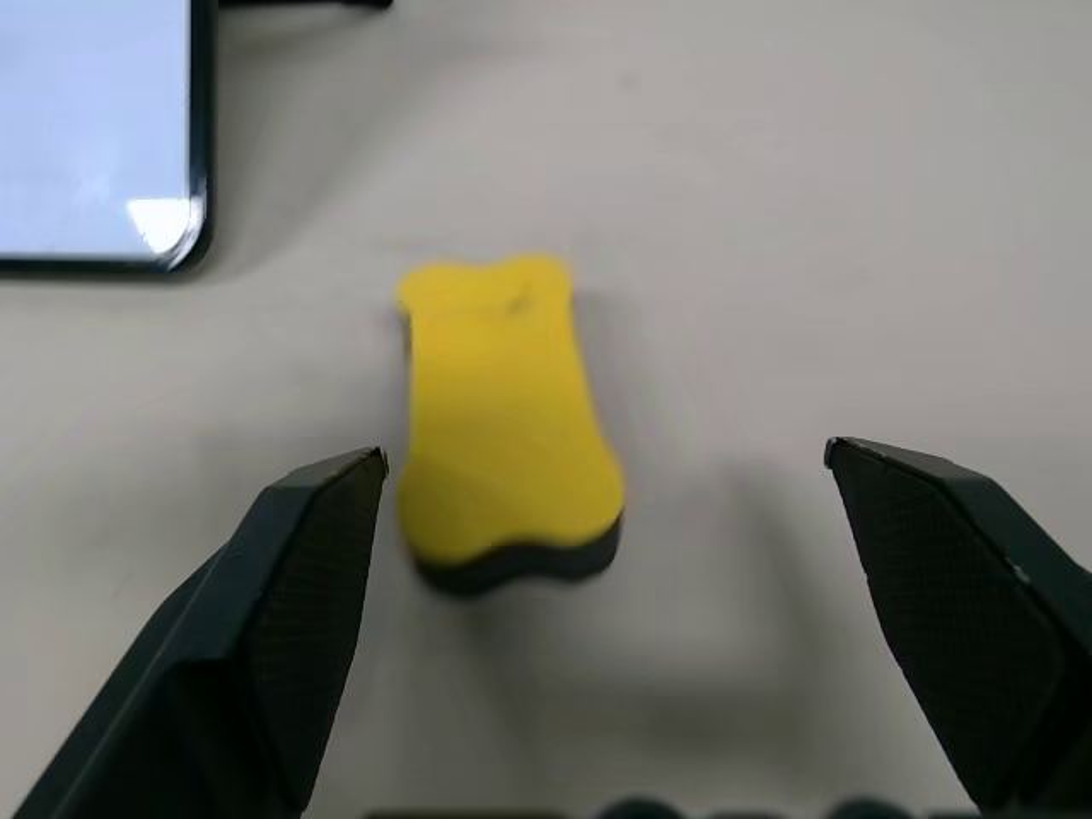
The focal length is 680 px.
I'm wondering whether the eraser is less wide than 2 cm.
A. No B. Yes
A
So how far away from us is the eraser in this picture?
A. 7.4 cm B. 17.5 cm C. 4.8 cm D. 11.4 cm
D
